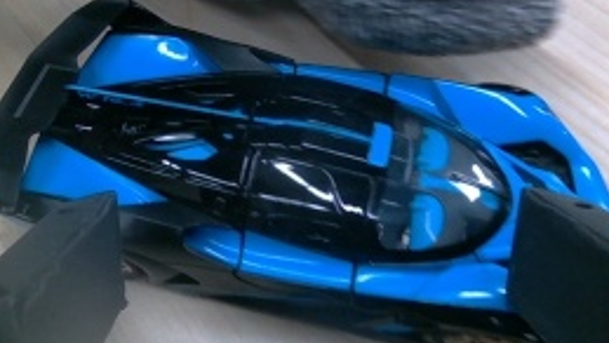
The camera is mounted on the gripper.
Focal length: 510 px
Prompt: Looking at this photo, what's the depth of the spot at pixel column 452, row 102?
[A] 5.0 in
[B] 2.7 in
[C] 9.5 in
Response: [A]

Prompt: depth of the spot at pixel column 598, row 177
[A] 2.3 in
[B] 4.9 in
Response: [B]

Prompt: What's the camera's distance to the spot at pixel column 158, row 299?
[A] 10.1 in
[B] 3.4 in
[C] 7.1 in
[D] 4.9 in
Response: [D]

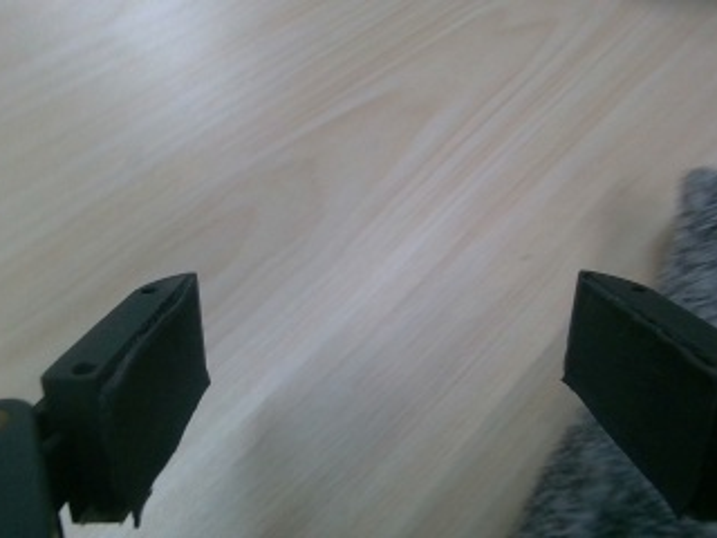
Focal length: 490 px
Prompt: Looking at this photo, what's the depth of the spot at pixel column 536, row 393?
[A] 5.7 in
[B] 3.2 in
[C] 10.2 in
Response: [A]

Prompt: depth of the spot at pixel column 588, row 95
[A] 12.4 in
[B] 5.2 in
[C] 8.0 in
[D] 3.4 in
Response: [C]

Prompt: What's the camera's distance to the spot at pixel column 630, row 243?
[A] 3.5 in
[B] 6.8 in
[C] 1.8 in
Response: [B]

